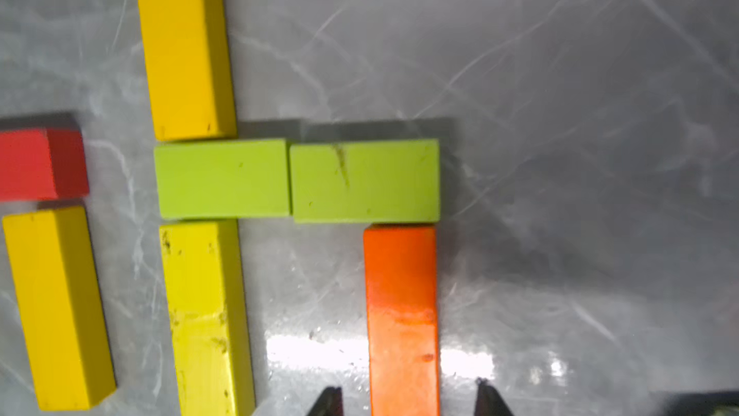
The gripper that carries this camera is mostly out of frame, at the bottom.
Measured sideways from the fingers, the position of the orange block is 0.2 centimeters right.
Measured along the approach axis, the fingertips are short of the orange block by 4.6 centimeters.
